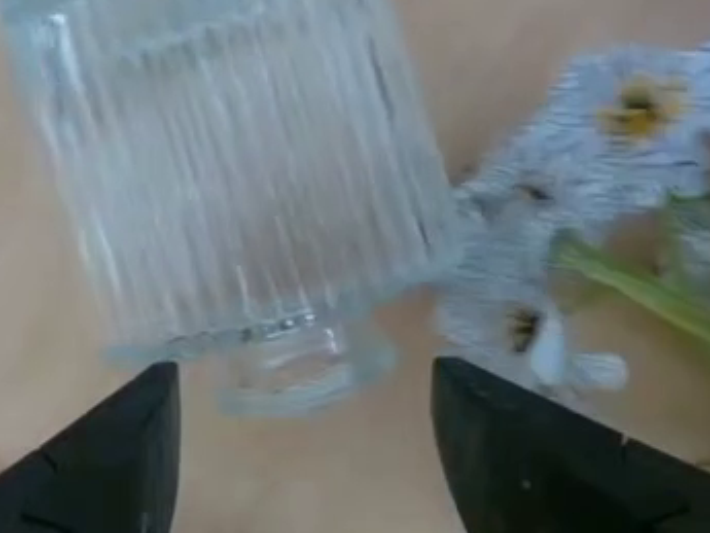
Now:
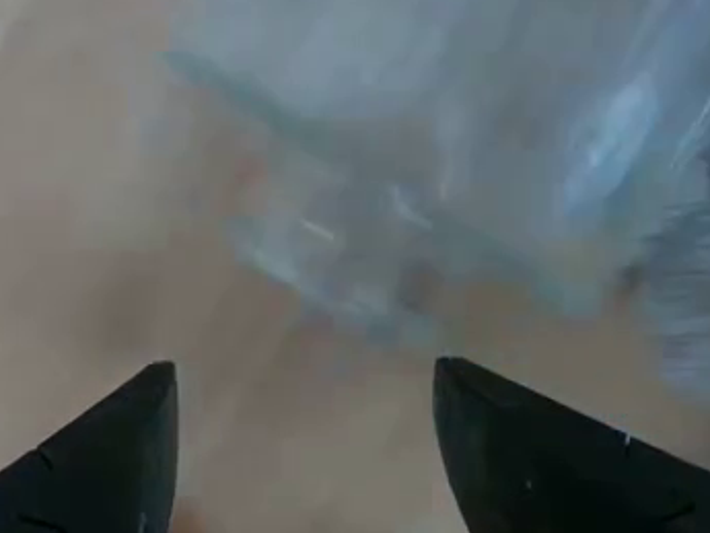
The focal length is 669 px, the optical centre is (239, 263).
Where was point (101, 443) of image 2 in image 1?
on the gripper
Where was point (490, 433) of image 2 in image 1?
on the gripper
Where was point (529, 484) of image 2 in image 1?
on the gripper
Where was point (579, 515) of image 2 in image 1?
on the gripper
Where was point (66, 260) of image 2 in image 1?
[1, 295]
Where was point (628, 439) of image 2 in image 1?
on the gripper
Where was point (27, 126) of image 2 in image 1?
out of view
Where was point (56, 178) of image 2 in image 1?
out of view
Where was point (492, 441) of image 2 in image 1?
on the gripper
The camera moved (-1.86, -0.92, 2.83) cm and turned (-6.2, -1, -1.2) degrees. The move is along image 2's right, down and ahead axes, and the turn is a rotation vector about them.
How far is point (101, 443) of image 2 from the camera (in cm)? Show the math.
Match in image 1: it moves with the camera, so can't triangulate
Depth by eye ~ 7.5 cm
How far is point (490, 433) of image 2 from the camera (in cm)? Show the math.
Match in image 1: it moves with the camera, so can't triangulate
Depth by eye ~ 8.5 cm
